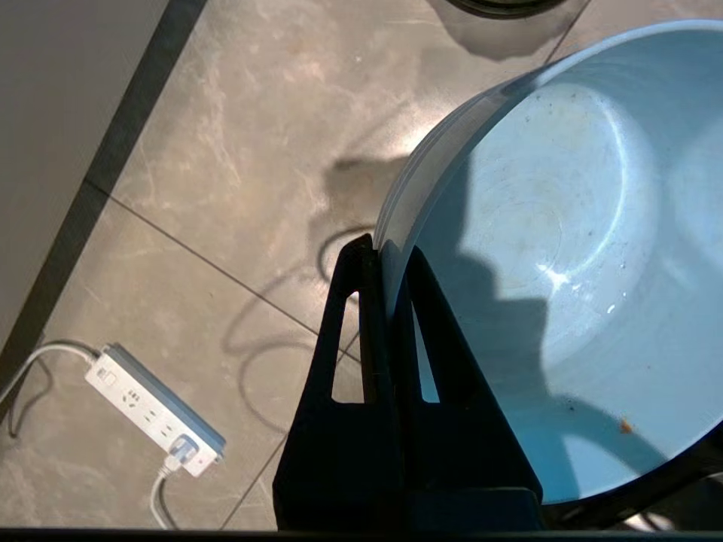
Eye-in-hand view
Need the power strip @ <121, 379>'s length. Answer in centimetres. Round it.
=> 22 centimetres
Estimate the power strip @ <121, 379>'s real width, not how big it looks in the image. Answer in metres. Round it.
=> 0.07 metres
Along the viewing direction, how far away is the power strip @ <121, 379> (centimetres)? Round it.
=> 69 centimetres
